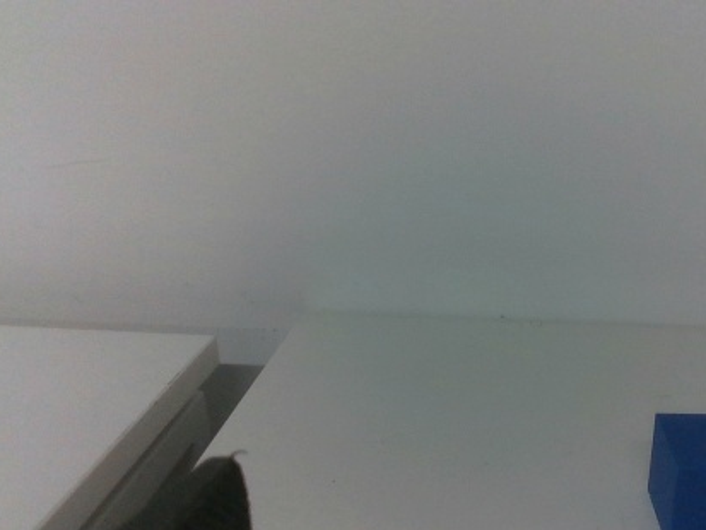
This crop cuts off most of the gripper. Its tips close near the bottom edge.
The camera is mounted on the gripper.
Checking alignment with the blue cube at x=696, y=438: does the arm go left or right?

Right.

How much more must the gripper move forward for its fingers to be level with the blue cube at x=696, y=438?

251mm.

